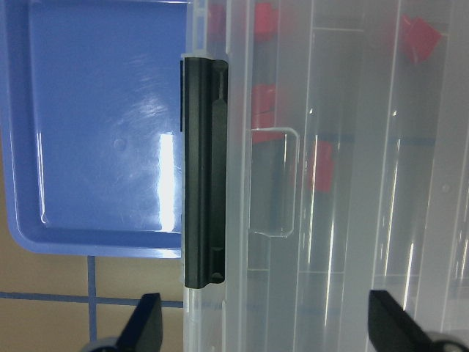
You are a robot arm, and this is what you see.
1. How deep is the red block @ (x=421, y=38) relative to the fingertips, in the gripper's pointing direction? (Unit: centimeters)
Approximately 24.7 centimeters.
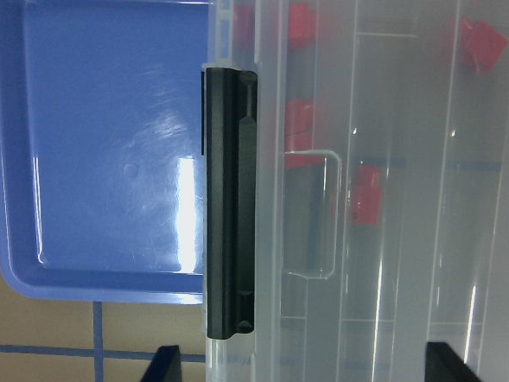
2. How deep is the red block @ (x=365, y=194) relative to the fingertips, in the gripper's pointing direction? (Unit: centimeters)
Approximately 26.0 centimeters.
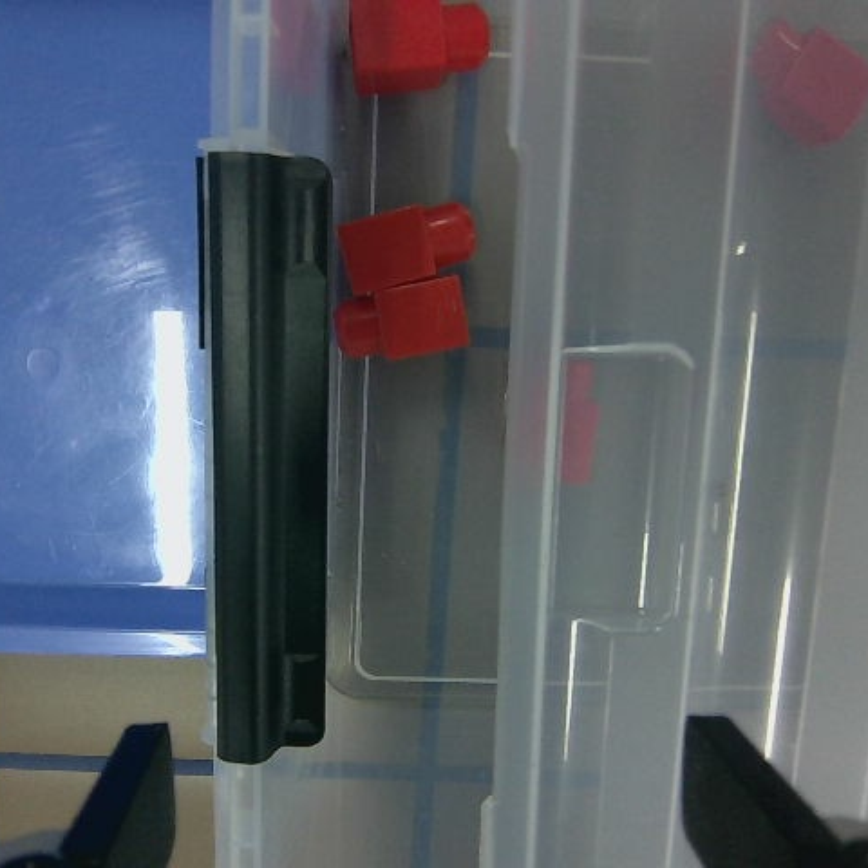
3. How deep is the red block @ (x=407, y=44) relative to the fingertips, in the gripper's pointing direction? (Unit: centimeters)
Approximately 19.0 centimeters.
